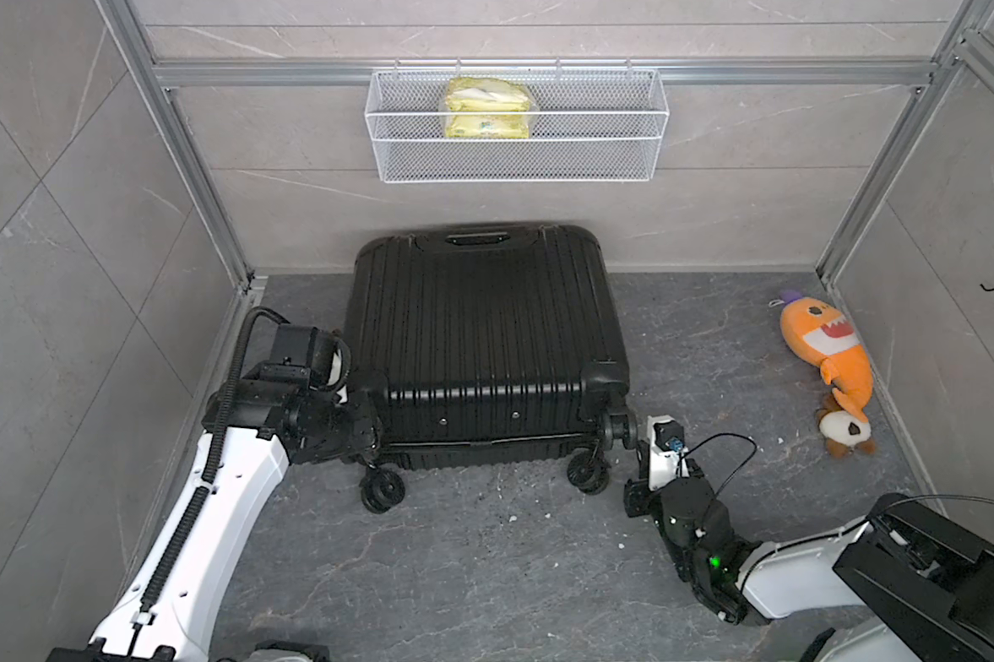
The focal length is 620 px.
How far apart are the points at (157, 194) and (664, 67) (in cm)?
81.7
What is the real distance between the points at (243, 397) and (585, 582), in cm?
55.0
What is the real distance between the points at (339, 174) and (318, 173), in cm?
3.5
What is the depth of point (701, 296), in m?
1.201
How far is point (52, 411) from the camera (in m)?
0.765
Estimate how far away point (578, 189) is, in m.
1.122
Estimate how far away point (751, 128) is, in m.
1.029
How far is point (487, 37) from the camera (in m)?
0.908
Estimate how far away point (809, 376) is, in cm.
107.2
